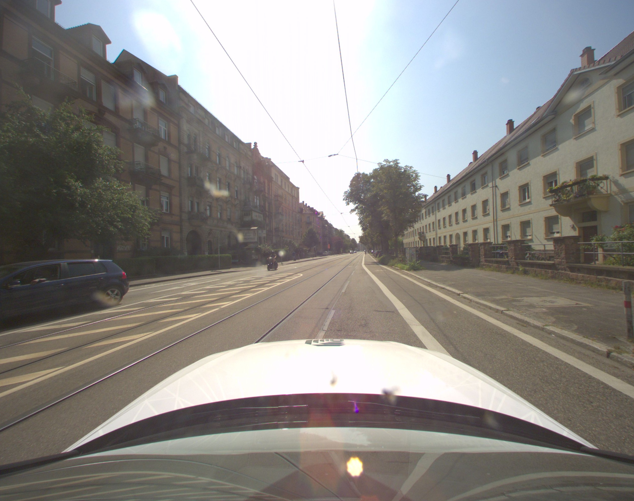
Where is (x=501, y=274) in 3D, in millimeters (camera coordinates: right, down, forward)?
(8705, 1205, 11493)

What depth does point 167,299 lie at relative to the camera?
8.21 metres

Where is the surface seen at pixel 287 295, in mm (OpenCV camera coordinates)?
(-1210, 1616, 8381)

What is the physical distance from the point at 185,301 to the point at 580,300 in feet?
36.2

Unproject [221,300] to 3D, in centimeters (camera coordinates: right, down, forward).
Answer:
(-331, 168, 785)

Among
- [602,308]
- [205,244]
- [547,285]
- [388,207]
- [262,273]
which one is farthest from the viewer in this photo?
[205,244]

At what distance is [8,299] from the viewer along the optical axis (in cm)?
541

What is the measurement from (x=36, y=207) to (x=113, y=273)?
7729mm

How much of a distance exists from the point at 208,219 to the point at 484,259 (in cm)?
2861

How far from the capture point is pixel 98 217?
39.1 feet

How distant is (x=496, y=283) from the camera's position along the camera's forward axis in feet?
30.1

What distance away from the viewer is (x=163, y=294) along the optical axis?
929 cm

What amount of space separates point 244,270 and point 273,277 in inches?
300

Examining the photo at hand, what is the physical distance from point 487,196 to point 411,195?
32.1 feet

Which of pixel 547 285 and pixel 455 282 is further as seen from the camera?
pixel 455 282

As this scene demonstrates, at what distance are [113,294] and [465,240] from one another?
1391 inches

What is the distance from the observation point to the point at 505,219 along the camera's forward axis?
22323 mm

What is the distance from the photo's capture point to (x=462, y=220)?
1262 inches

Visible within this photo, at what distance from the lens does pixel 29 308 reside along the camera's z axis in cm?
563

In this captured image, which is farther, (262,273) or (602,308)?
(262,273)

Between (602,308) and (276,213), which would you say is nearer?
(602,308)

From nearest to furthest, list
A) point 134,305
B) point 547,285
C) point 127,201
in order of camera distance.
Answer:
1. point 134,305
2. point 547,285
3. point 127,201

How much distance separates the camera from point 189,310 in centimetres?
655
